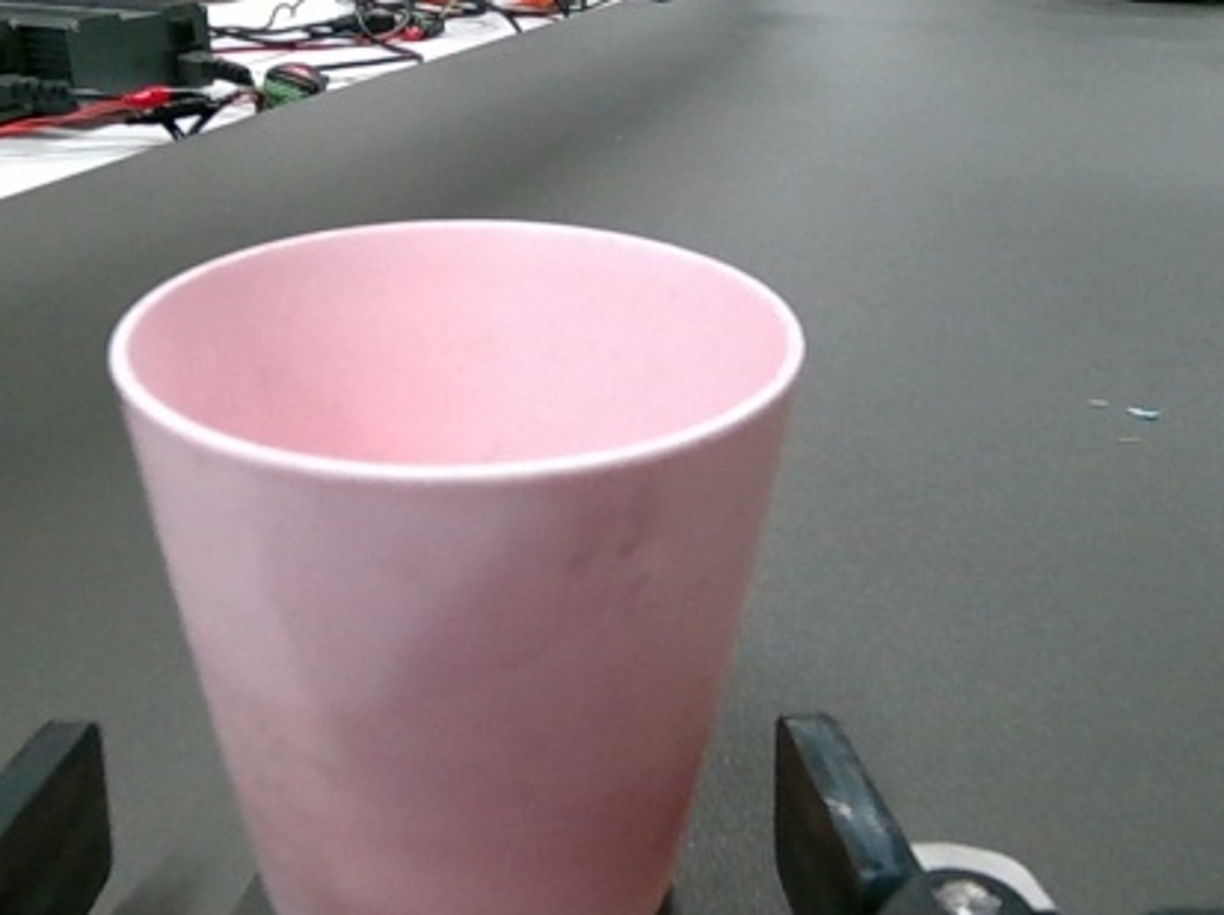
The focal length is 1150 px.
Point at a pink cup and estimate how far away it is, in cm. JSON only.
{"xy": [472, 632], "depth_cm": 10.5}
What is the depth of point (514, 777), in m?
0.117
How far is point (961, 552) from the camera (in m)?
0.237
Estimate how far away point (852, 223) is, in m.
0.460
